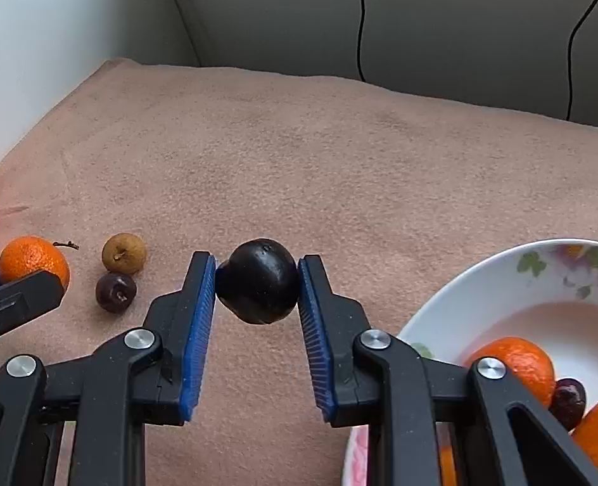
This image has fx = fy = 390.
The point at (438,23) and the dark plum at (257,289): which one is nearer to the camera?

dark plum at (257,289)

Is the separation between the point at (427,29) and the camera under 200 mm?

no

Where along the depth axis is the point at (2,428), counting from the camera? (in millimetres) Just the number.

49

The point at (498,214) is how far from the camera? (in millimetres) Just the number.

201

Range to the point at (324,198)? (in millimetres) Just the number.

229

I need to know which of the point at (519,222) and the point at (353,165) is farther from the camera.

point at (353,165)

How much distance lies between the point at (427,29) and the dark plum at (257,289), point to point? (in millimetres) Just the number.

344

